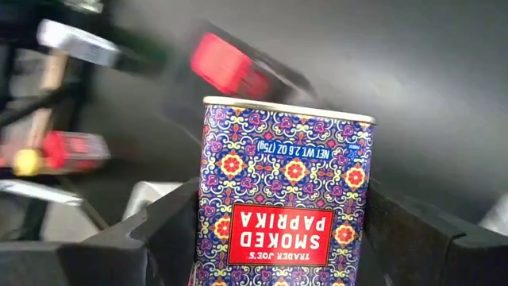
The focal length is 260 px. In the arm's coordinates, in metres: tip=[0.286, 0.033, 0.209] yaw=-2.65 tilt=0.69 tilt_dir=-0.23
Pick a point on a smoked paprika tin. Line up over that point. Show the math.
Smoked paprika tin: at (282, 202)
Going straight down, the gripper lands at: (281, 187)
Gap right in the image ≈ 0.010 m
Gap up in the image ≈ -0.003 m
Image right, in the arm's axes = (cos(yaw), sin(yaw)) = (cos(-2.65), sin(-2.65)) = (-0.882, -0.472)
Image up, in the arm's axes = (-sin(yaw), cos(yaw)) = (0.472, -0.882)
Move = gap right · image right + gap up · image up = 0.010 · (-0.882, -0.472) + (-0.003) · (0.472, -0.882) = (-0.010, -0.002) m
New position = tip + move = (0.286, 0.033) + (-0.010, -0.002) = (0.276, 0.031) m
Distance to move = √((-0.010)² + (-0.002)²) = 0.010 m
Lined up before the move (within 0.02 m)? 0.010 < 0.02, so yes
